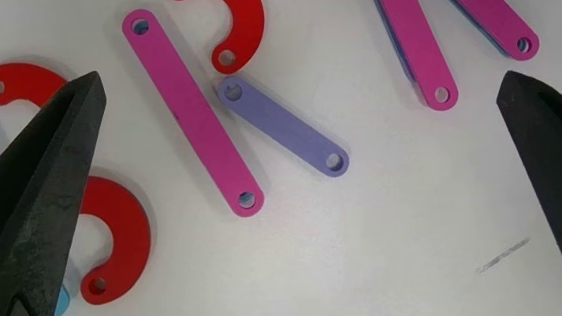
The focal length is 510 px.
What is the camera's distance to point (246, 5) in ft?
0.934

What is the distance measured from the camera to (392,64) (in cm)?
30.2

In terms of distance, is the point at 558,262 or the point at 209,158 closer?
the point at 209,158

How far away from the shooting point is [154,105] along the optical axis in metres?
0.287

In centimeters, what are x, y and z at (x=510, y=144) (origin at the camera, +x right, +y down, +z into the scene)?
(14.0, -0.9, 31.5)

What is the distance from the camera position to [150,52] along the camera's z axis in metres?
0.274

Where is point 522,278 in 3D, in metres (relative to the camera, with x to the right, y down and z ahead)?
(0.147, 0.073, 0.322)

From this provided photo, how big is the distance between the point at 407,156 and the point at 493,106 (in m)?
0.063

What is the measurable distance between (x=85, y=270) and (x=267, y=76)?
0.151m

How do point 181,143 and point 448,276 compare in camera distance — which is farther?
point 448,276

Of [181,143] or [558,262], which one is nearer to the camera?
[181,143]

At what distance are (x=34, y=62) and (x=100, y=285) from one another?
0.131 metres

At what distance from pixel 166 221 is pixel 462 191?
0.177 metres

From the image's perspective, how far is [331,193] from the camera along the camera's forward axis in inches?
11.96

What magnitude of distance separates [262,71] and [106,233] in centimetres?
12.8

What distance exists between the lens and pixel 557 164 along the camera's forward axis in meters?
0.101

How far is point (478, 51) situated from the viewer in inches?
12.16

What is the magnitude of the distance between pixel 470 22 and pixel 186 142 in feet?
0.609

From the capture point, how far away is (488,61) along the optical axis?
310mm

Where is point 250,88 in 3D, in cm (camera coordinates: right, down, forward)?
(-1.8, -4.0, 28.7)

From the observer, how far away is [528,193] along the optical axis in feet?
1.046
